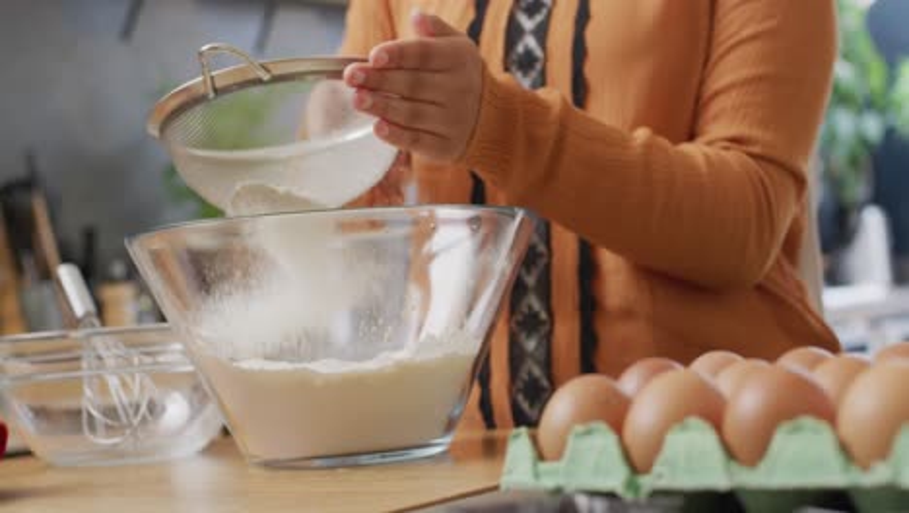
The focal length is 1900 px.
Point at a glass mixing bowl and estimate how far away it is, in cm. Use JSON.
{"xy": [336, 323], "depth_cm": 116.6}
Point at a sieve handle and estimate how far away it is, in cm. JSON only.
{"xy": [228, 51], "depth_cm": 122.9}
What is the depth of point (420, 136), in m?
1.223
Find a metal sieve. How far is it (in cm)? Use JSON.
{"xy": [270, 131], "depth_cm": 141.9}
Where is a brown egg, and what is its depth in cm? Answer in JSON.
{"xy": [770, 409], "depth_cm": 84.9}
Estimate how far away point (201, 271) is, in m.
1.173
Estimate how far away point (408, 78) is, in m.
1.180
